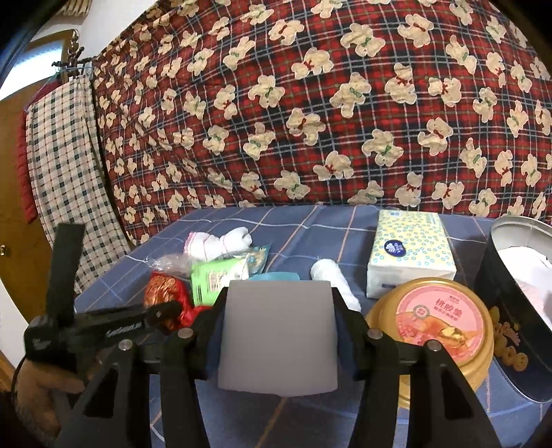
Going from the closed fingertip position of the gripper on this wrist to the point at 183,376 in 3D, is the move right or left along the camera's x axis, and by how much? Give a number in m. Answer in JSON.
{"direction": "left", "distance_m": 0.032}

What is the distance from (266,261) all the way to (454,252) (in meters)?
0.283

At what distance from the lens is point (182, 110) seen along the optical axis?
0.413 m

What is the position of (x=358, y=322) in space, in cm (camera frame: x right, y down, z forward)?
(3.5, 3.7, 8.4)

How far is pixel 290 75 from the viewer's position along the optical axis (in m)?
0.297

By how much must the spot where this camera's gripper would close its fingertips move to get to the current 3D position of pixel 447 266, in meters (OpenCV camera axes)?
(0.155, -0.010, 0.020)

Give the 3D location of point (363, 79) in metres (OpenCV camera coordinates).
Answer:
(0.142, -0.264, 0.259)

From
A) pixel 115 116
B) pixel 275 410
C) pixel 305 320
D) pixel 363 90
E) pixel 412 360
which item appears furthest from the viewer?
pixel 115 116

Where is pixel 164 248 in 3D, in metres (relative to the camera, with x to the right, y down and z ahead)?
(-0.238, 0.023, 0.397)

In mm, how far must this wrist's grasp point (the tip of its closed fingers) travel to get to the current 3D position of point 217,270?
118

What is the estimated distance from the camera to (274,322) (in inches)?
3.61

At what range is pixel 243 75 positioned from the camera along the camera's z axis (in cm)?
32.4

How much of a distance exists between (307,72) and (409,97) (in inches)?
7.06

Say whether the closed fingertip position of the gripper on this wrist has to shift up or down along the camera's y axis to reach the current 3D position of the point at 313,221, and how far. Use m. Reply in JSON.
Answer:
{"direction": "up", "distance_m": 0.065}

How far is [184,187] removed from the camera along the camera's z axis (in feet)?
1.944

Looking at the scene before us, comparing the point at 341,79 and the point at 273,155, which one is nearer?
the point at 341,79

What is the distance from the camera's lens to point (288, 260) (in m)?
0.294

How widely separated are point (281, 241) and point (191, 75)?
1.415ft

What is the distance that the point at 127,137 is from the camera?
1.889 feet

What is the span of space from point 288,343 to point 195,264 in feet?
0.579

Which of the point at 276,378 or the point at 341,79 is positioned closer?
the point at 276,378

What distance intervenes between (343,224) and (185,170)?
0.459m

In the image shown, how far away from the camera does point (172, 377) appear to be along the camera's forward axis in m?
0.051

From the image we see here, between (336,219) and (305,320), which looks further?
(336,219)

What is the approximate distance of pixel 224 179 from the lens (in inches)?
19.44

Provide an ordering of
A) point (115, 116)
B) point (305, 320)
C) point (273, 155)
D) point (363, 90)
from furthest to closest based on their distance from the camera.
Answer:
point (115, 116) → point (273, 155) → point (363, 90) → point (305, 320)

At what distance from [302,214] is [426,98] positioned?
33.3cm
